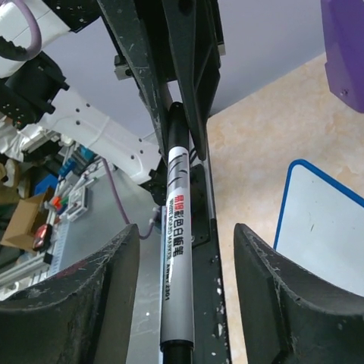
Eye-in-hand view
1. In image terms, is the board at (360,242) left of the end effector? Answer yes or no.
no
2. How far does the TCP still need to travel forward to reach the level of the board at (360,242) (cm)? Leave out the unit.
7.3
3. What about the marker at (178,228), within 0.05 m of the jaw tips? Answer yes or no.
yes
